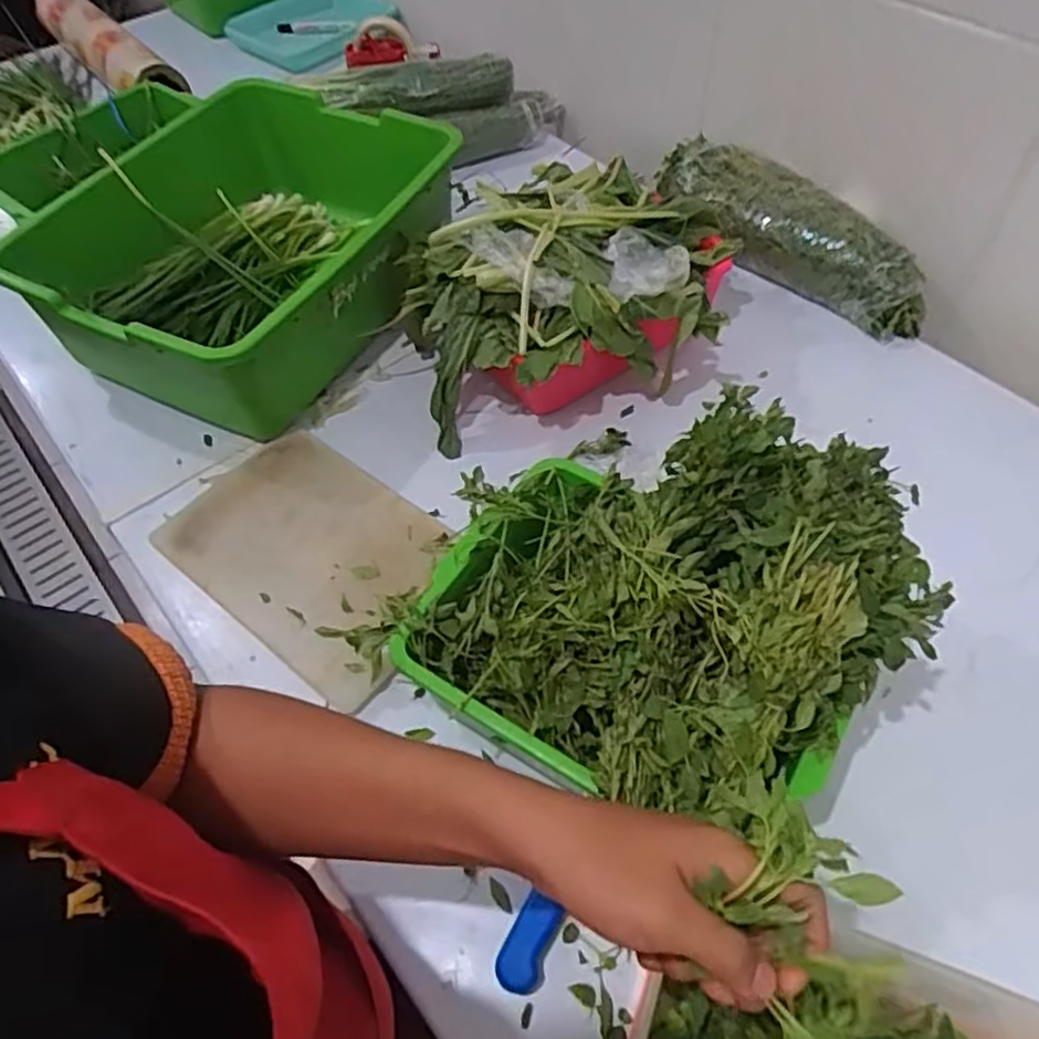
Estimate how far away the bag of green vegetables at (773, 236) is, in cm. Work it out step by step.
Endpoints: (660, 163), (924, 305)
True size ≈ 36.7 cm
Size in pixels = sqrt((924 - 660)^2 + (305 - 163)^2) = 300 px
Focal length ≈ 760 px
Distance from the camera = focal length * true size / size in pixels = 760 * 36.7 / 300 = 93.0 cm
